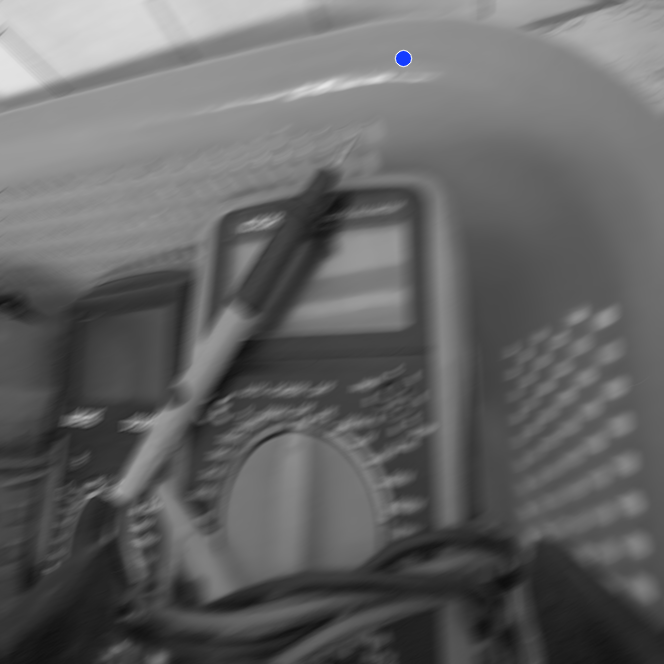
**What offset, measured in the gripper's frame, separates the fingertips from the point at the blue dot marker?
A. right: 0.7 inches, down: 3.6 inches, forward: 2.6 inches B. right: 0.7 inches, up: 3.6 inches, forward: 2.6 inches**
B

